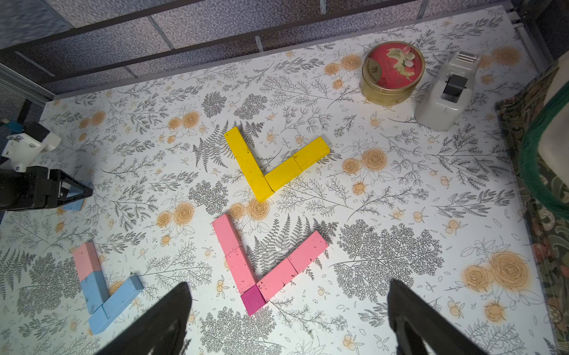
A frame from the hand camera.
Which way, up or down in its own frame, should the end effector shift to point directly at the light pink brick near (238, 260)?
In the gripper's own frame, pointing straight at the light pink brick near (238, 260) requires the gripper to move down.
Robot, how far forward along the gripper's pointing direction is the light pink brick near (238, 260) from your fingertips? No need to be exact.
The light pink brick near (238, 260) is 170 mm ahead.
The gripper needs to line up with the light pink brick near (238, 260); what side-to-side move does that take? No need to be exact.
Roughly 81 mm left for the light pink brick near (238, 260).
